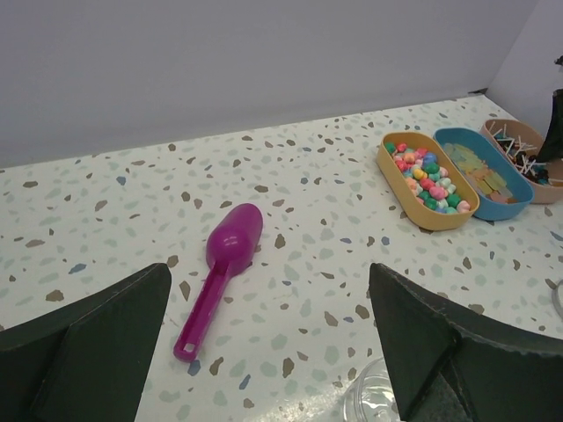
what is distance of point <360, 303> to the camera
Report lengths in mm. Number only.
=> 414
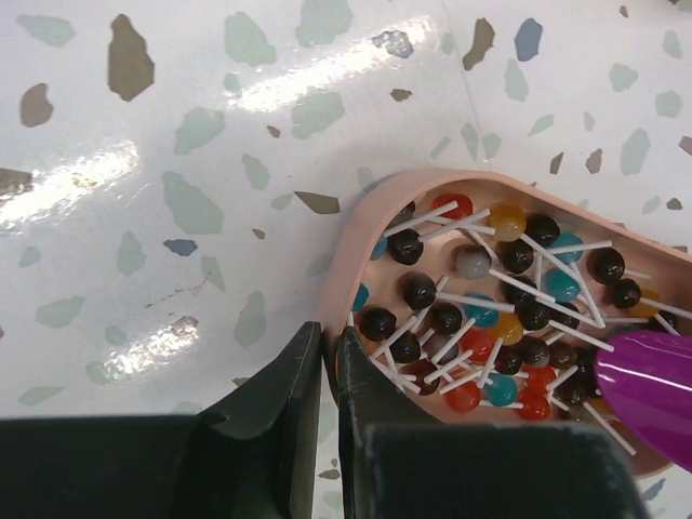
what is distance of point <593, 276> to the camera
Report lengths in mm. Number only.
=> 189
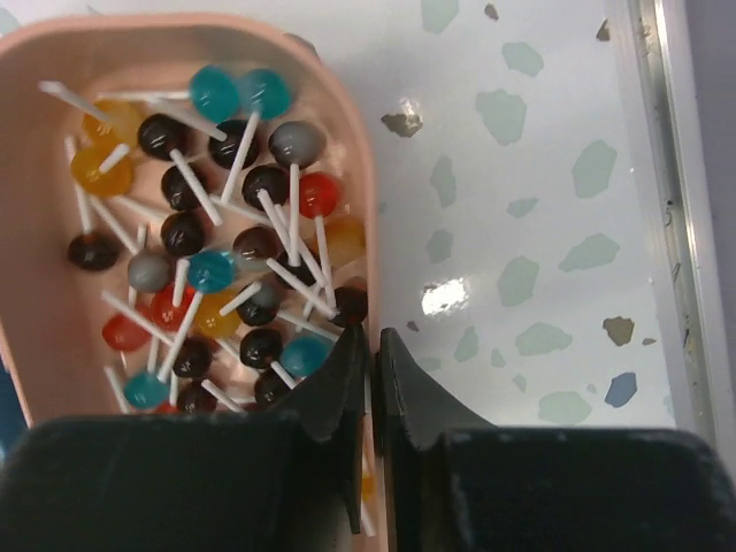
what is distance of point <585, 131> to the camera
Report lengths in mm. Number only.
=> 152
